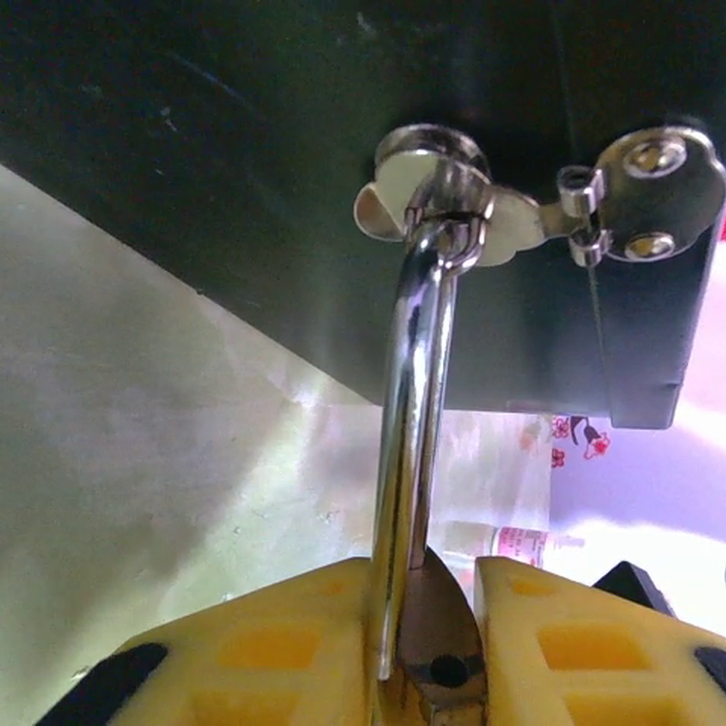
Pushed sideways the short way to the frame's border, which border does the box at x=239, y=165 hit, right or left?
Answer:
Left
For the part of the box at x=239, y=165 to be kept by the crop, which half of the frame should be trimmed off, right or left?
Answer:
Right
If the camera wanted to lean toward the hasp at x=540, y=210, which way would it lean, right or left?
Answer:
Right
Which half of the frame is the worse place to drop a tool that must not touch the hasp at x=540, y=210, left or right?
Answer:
Right
